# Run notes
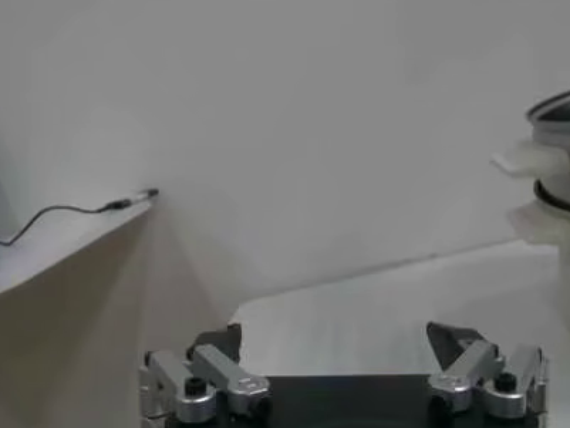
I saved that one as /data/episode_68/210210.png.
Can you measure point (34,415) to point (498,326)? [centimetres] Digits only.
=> 90.2
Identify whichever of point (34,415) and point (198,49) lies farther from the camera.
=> point (34,415)
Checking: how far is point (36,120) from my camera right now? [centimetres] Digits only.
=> 78.8
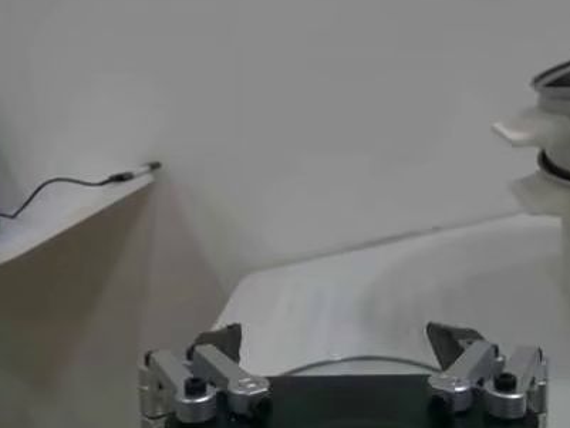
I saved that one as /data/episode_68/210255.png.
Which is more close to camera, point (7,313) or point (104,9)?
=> point (104,9)
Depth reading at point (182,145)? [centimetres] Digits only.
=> 76.1
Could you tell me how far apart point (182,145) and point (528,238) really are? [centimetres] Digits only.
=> 53.2
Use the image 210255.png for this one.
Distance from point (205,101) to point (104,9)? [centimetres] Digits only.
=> 20.1
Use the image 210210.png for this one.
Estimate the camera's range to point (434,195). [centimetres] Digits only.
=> 70.6
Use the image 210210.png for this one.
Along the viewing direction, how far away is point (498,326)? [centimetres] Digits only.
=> 49.6
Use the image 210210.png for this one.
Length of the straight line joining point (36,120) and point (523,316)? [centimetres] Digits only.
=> 77.8
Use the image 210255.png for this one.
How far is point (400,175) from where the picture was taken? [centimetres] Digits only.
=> 70.8
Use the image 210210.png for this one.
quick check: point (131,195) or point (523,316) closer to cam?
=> point (523,316)
